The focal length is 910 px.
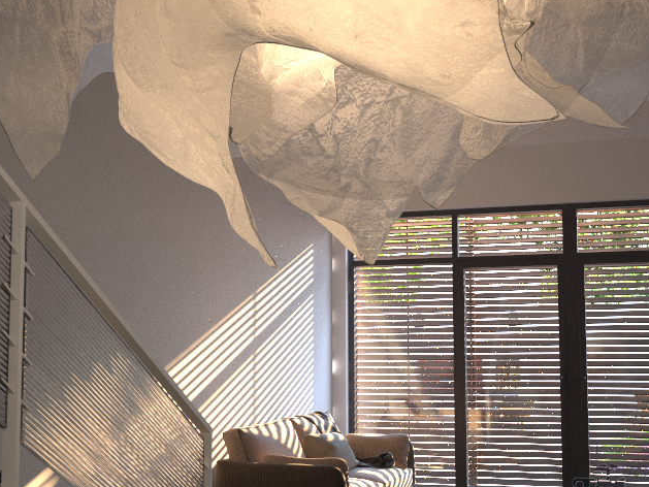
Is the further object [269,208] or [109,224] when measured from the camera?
[269,208]

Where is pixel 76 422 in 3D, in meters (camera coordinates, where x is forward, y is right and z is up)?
(3.22, -0.87, -0.63)

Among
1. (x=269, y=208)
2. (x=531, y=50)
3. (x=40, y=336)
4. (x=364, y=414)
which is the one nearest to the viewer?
(x=531, y=50)

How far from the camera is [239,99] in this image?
35.5 inches

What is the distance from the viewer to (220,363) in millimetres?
6730

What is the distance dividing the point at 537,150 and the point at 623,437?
2926mm

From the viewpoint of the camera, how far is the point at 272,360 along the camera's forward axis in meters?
7.78

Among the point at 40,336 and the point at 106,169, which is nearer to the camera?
the point at 40,336

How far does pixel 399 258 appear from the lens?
9.54 metres

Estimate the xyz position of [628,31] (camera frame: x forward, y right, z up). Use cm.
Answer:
(101, 34, 23)

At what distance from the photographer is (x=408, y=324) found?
9431 mm

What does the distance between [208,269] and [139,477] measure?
3087 millimetres

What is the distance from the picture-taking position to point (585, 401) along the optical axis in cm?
873

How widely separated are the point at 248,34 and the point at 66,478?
8.98ft

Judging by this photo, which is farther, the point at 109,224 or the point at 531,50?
the point at 109,224

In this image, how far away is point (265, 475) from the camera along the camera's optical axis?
19.6 ft

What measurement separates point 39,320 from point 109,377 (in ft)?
1.62

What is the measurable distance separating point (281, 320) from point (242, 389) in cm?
104

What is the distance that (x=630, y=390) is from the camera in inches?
342

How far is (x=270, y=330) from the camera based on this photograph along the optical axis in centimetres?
776

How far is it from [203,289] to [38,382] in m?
3.50

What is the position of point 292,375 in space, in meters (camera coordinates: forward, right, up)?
(8.24, -0.29, -1.19)

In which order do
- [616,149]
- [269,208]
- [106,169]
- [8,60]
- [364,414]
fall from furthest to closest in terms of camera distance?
[364,414], [616,149], [269,208], [106,169], [8,60]
